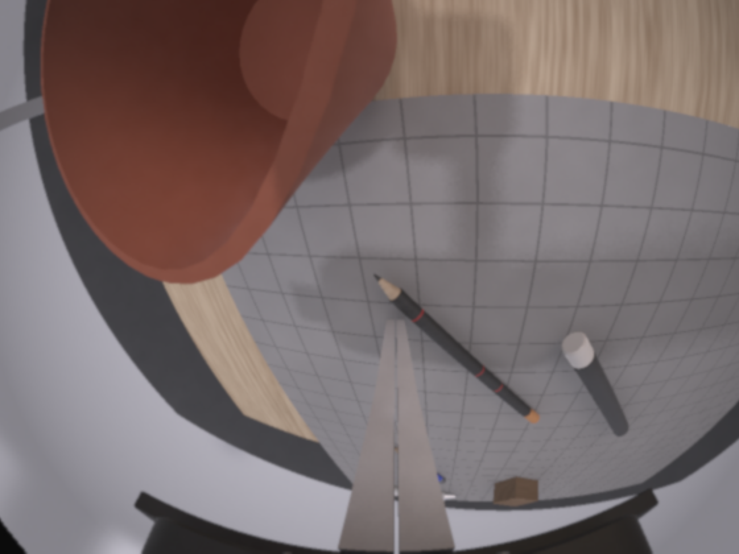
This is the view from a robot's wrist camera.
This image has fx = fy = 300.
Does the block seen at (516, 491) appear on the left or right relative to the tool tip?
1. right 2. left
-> 1
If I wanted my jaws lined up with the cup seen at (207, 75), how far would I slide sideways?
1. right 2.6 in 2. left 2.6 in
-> 2
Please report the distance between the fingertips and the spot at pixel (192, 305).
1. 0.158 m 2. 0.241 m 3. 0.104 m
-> 1
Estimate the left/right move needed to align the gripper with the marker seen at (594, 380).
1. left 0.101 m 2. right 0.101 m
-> 2
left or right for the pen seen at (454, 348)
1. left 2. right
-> 2
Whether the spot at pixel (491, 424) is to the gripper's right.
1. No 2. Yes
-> 2
